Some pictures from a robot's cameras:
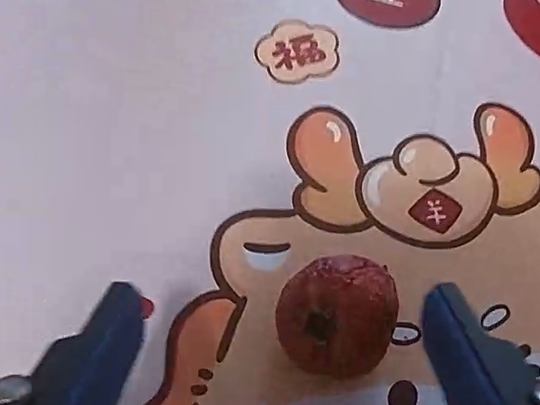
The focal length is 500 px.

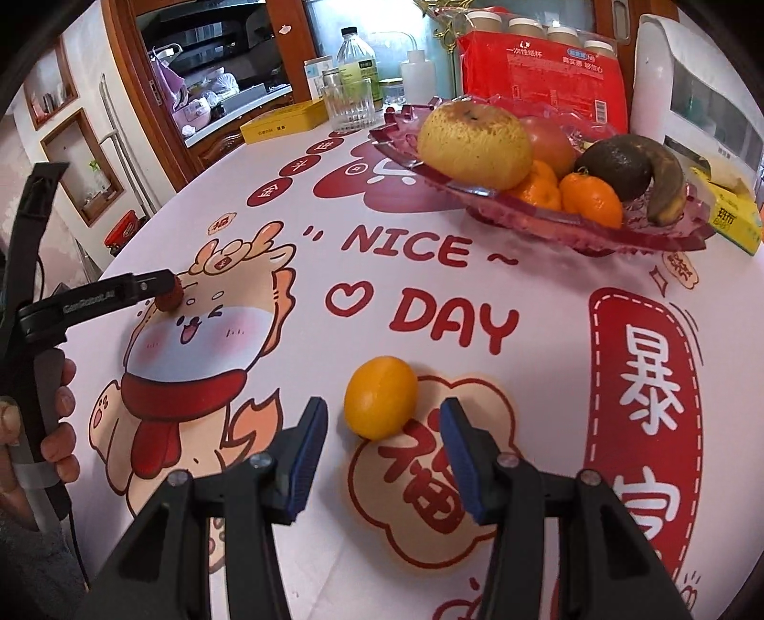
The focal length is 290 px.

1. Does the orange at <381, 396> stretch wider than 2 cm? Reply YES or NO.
YES
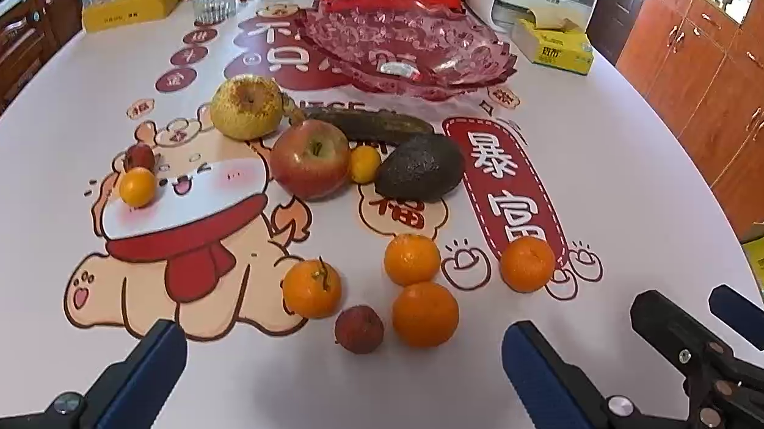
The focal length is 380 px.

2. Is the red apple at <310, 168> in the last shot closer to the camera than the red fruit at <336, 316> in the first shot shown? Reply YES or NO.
NO
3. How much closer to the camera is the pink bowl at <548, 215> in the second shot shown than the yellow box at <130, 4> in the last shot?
43.1 cm
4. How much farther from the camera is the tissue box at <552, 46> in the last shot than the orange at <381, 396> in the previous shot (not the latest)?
40.2 cm
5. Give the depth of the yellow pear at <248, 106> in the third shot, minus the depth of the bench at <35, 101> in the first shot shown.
14.0 cm
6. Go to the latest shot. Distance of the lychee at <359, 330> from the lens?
22.5 cm
